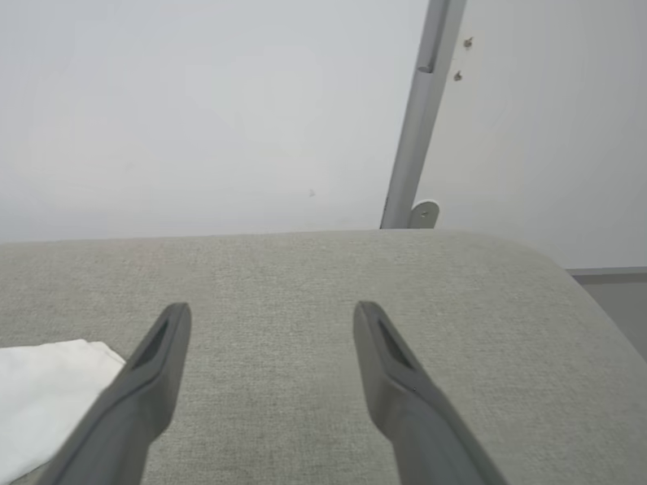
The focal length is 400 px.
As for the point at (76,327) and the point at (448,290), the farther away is the point at (448,290).
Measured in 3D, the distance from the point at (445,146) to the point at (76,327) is 49 cm.
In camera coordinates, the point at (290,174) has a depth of 49 cm.
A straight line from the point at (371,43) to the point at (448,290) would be 26 cm long.
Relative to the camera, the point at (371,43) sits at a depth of 42 cm.
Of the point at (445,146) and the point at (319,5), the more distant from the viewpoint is the point at (445,146).
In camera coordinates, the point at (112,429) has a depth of 7 cm.
